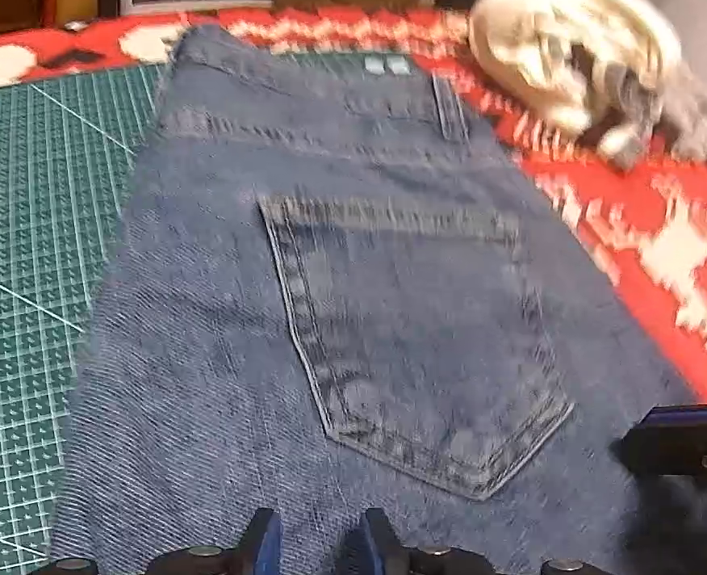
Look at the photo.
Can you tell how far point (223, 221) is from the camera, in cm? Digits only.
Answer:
22.4
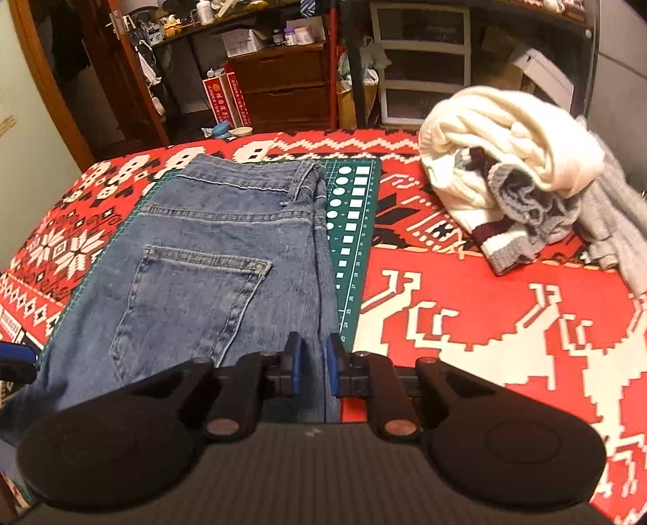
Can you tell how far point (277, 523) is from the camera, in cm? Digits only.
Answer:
3.1
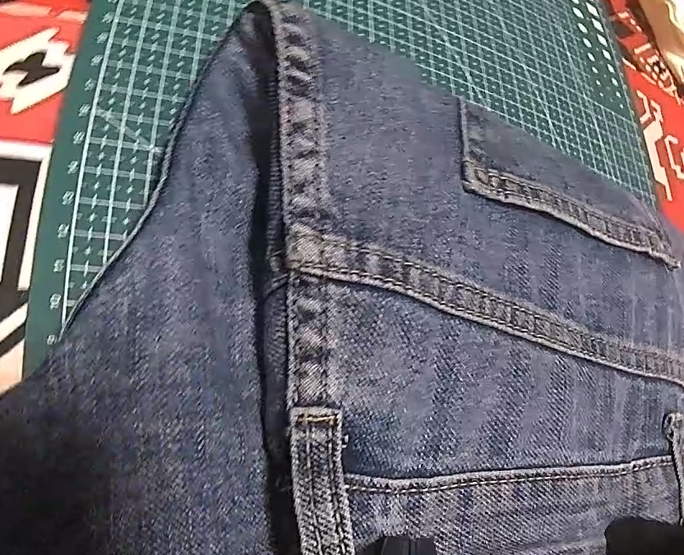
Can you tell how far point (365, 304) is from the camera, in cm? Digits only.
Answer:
16.2
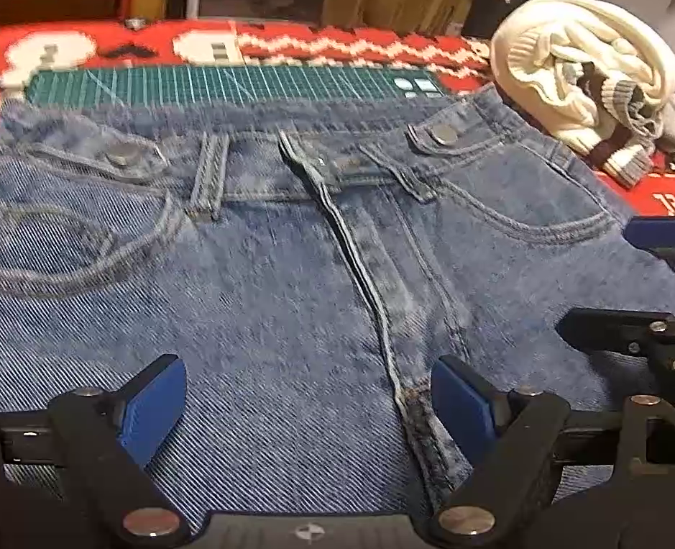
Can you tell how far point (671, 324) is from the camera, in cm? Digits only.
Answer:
18.5
